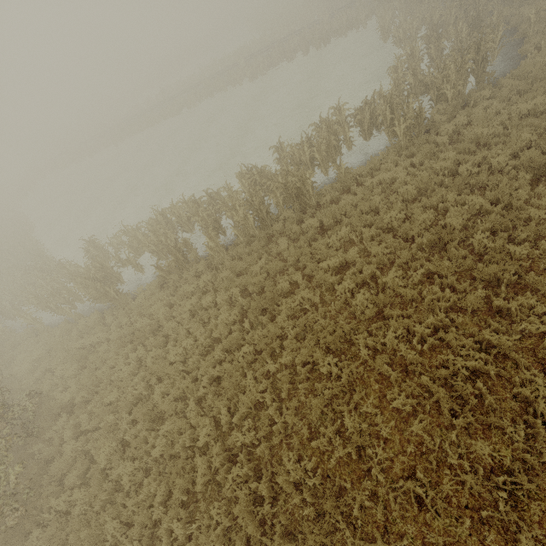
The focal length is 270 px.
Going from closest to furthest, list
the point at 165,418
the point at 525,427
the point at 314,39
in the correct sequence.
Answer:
the point at 525,427
the point at 165,418
the point at 314,39

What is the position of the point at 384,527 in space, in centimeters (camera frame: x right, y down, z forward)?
(209, 478, 513)

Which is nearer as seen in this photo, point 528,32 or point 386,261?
point 386,261

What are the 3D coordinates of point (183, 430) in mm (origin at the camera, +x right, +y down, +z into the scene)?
(-2535, 4475, 7762)

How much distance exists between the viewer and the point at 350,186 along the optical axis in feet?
36.8

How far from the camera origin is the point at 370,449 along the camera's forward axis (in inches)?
233

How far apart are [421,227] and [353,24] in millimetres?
25098

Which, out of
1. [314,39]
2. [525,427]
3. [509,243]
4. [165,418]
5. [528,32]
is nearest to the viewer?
[525,427]

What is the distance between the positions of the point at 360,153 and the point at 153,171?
19689mm

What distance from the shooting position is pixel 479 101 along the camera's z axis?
36.3 feet

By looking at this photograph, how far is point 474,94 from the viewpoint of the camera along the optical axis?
1101 centimetres

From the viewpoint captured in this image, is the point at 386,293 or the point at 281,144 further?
the point at 281,144

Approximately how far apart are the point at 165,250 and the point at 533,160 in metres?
13.3

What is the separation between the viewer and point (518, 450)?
5.02m

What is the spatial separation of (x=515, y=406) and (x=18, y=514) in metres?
12.3

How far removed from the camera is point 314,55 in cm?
2534

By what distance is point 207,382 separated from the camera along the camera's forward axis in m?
8.59

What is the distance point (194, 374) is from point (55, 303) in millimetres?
10143

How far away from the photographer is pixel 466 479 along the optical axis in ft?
15.9

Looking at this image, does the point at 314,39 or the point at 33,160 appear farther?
the point at 33,160

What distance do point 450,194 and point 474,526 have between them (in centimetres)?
810
